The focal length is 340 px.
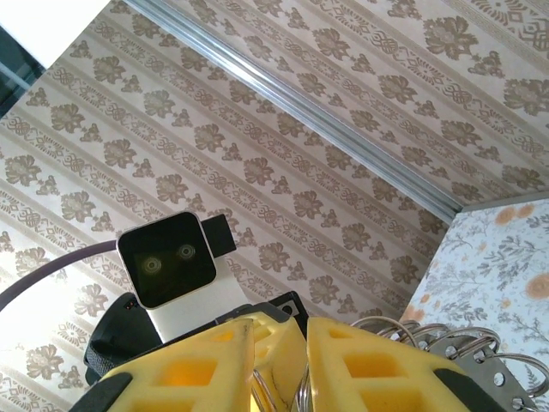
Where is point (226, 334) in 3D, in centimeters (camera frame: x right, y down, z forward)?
(-1.2, 3.1, 8.1)

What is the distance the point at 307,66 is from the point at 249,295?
490mm

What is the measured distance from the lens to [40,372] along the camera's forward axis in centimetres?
65.4

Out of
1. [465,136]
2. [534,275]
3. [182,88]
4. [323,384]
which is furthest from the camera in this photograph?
[182,88]

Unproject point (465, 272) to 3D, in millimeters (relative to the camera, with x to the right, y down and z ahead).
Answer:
(341, 121, 602)

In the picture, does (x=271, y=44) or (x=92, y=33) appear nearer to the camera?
(x=271, y=44)

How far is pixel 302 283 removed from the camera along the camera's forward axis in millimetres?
745

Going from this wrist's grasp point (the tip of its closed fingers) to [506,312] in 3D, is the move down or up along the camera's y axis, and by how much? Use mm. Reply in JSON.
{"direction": "down", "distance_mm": 116}

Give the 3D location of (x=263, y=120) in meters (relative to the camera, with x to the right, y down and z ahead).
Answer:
(-0.031, -0.198, 0.781)

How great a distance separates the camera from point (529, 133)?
1.617 feet

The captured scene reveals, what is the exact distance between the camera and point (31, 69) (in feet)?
8.470

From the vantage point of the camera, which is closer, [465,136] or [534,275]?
[534,275]

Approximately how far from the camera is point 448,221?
0.799 metres

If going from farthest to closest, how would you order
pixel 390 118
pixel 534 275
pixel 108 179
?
pixel 108 179, pixel 390 118, pixel 534 275

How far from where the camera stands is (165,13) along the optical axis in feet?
2.479

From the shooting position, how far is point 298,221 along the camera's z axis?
76.2 cm

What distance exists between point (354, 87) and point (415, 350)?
2.077 feet

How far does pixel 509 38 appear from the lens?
392mm

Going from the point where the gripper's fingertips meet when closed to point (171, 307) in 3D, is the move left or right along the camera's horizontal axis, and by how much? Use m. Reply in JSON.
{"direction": "left", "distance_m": 0.056}

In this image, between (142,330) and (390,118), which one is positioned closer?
(142,330)

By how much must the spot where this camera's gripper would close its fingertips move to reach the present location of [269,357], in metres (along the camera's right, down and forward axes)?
(-0.003, 0.011, 0.010)

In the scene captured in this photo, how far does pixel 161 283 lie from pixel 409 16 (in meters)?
0.463

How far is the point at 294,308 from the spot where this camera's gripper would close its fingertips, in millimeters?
107

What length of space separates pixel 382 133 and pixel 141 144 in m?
0.526

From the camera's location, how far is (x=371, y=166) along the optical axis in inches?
31.25

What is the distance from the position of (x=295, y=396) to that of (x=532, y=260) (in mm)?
533

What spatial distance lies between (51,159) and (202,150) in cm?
31.6
